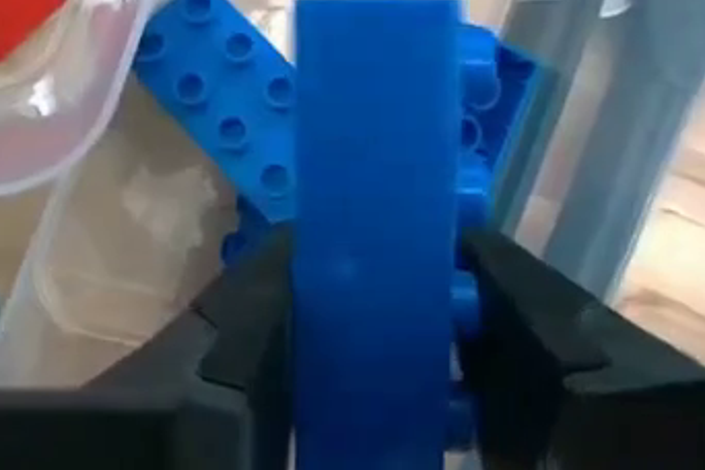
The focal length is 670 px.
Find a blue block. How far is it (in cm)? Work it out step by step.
Position in the image: (378, 44)
Opposite edges: (295, 249), (454, 250)
Span in the image = sqrt((454 - 295)^2 + (250 - 249)^2) = 159 px
Physical span: about 1.9 cm
Depth = focal length * physical span / span in the image = 670 * 1.9 / 159 = 8.0 cm
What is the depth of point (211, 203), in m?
0.219
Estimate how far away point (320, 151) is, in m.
0.080
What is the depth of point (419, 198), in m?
0.079
